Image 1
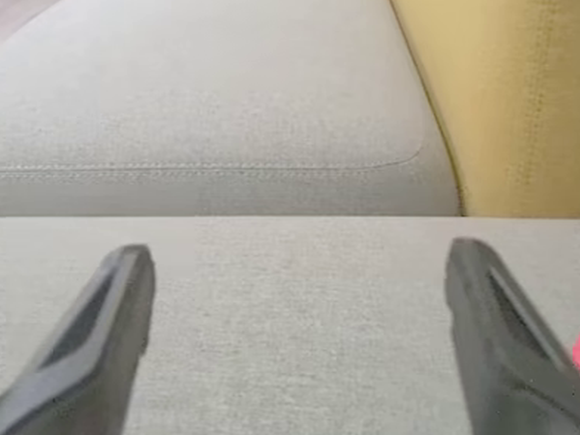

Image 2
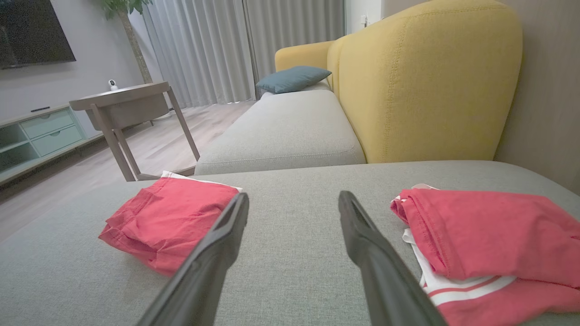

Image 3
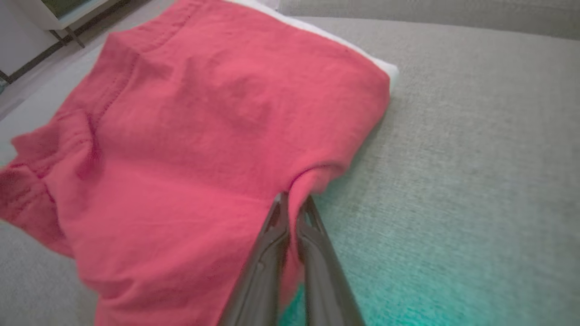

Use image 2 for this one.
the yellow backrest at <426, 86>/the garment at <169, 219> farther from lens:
yellow backrest
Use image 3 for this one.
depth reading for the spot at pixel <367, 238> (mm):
99
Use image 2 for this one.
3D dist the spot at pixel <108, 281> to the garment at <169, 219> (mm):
115
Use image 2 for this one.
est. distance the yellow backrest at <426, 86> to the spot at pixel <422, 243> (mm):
404
